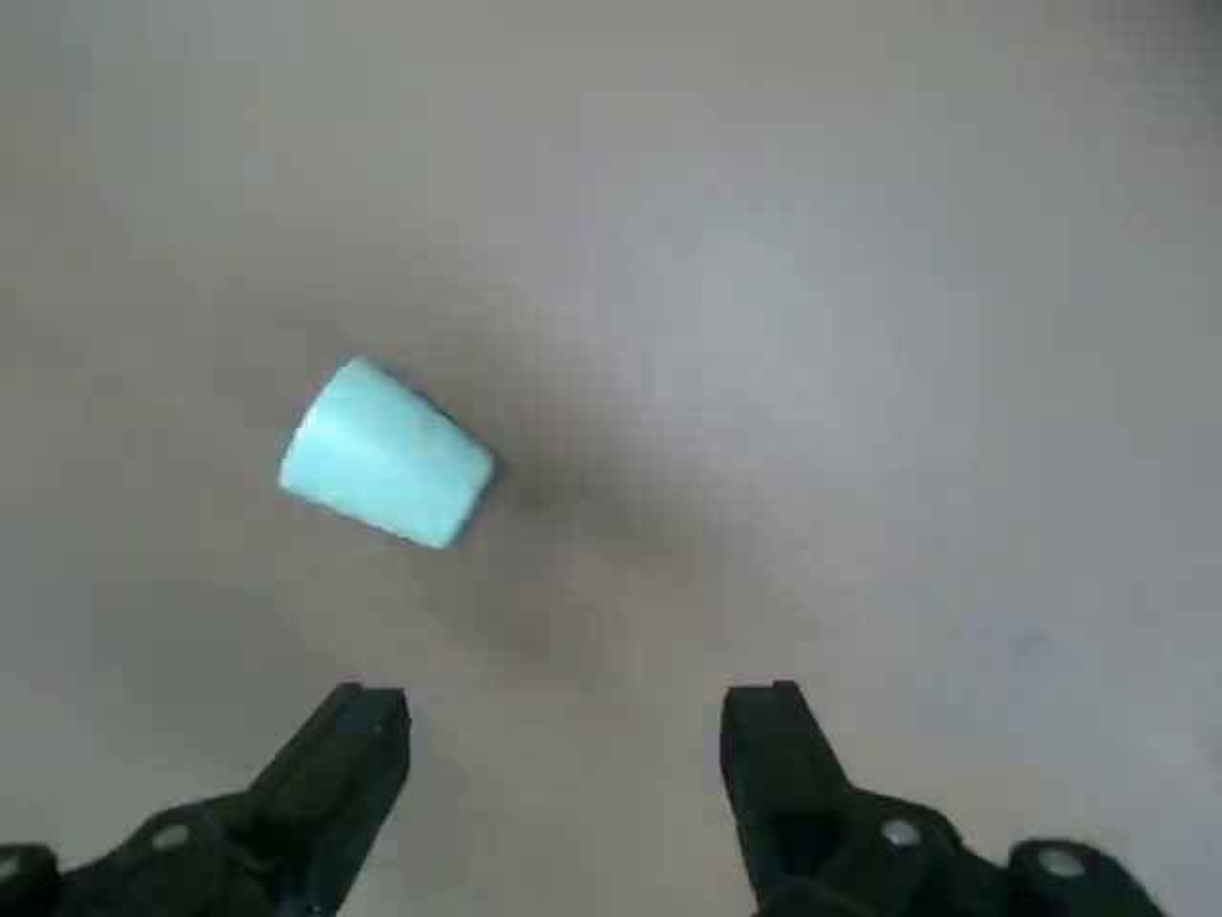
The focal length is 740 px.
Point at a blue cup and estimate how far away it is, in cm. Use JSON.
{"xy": [375, 453], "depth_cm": 34.5}
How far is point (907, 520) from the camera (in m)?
0.401
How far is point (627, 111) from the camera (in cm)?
37.7
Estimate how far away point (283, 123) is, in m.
0.386
